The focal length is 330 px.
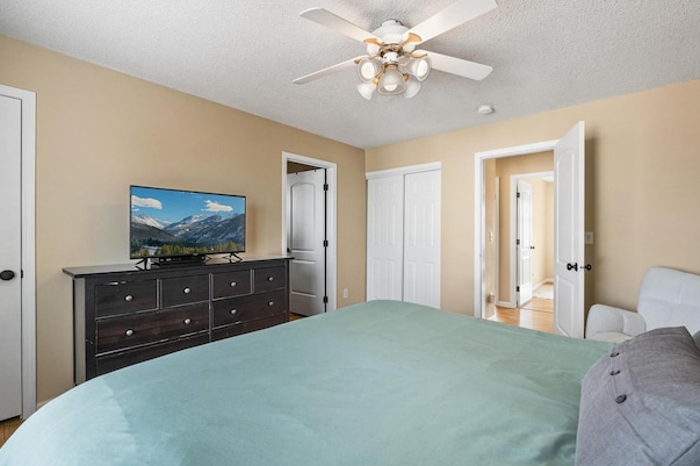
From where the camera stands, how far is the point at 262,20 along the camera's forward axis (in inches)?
74.8

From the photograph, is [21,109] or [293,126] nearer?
[21,109]

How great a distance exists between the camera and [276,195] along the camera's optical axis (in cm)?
368

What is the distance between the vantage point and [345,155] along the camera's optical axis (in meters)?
4.61

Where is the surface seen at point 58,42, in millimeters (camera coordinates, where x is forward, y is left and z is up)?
(2137, 1885, 1231)

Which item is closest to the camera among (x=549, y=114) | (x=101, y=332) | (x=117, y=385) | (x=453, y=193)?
(x=117, y=385)

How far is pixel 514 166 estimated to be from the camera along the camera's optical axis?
526 centimetres

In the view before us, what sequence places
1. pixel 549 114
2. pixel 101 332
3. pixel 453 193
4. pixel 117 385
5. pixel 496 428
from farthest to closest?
pixel 453 193 > pixel 549 114 > pixel 101 332 > pixel 117 385 > pixel 496 428

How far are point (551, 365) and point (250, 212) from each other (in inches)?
115

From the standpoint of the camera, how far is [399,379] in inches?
44.5

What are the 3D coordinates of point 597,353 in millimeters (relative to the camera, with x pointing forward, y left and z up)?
(1379, -1012, -494)

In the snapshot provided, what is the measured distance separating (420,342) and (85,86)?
2.84 metres

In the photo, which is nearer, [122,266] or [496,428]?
[496,428]

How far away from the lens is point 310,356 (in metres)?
1.33

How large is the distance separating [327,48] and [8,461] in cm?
237

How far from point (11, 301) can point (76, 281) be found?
34 centimetres

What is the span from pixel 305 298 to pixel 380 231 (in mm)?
1422

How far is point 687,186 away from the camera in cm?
270

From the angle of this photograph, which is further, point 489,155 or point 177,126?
point 489,155

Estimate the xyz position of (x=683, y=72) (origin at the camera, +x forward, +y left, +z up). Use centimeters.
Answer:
(255, -251, 121)

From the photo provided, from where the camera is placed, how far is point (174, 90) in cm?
285

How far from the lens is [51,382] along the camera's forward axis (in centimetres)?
224

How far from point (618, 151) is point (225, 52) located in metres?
3.36
